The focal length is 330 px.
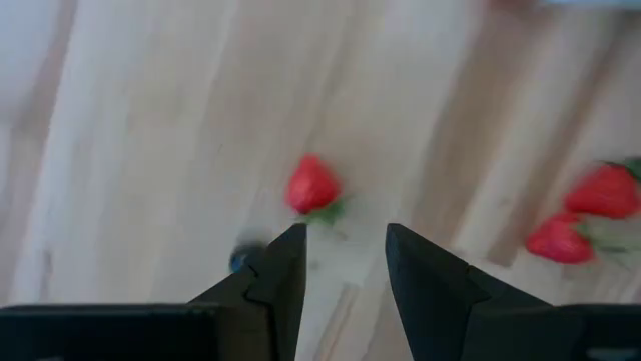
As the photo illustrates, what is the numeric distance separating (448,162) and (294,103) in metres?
0.101

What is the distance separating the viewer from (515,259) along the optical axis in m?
0.217

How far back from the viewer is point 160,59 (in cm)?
19.0

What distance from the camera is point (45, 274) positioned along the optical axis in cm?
21.4

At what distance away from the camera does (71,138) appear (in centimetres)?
19.8

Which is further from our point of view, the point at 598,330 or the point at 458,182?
the point at 458,182

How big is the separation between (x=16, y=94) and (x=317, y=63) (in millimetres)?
184

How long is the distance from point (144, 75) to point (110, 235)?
4.11 inches

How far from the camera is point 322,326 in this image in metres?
0.222

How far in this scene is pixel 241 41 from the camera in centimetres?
18.8

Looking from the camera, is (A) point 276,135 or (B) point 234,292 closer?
(B) point 234,292

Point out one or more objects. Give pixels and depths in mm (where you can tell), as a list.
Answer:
- strawberry (312,188): 178 mm
- small dark berry (240,258)

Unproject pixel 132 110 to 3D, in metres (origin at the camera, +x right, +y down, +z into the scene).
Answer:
(-0.115, -0.044, 0.195)

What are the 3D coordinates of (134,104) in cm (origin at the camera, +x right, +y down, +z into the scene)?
(-11.4, -4.8, 19.4)

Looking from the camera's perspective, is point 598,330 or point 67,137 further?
point 67,137

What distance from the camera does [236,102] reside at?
19.5cm

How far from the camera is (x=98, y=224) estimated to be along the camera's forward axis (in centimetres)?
20.8

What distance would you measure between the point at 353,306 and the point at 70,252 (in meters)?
0.191
